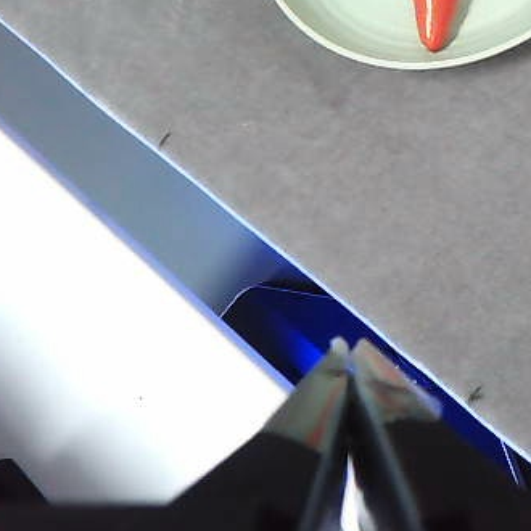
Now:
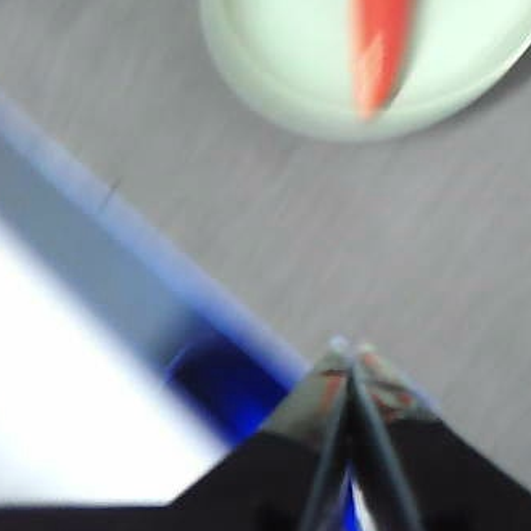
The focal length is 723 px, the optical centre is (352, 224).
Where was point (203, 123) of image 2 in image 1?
[260, 61]
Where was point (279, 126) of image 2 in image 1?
[338, 63]
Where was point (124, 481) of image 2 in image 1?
[190, 424]
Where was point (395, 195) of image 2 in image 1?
[462, 135]
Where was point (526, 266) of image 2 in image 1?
out of view
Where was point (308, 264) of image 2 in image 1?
[370, 209]
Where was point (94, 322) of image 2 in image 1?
[155, 267]
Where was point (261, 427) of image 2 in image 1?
on the gripper
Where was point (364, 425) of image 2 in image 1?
on the gripper
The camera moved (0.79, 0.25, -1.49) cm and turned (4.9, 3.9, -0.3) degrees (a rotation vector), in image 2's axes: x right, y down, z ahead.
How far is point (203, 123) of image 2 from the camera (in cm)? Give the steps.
Match in image 1: (260, 61)
Lens distortion: small
Without the rotation = (260, 61) rotated by (-4.9, -3.9, 0.3) degrees = (212, 123)
Shift in x = 212 - 203 = 9 px, too small to triangulate
Depth ~ 41.6 cm
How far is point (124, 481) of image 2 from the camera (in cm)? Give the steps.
Match in image 1: (190, 424)
Lens distortion: small
Without the rotation = (190, 424) rotated by (-4.9, -3.9, 0.3) degrees = (131, 496)
Shift in y = 496 - 481 = 15 px
Pixels from centre = 496 - 224 = 272 px
Depth = (focal length * move down - pixels from centre * move ahead) / shift = (723 * 0.25 - 272 * (-1.49)) / 15 = (180.75 - (-405.28)) / 15 = 586.03 / 15 = 39.1 cm
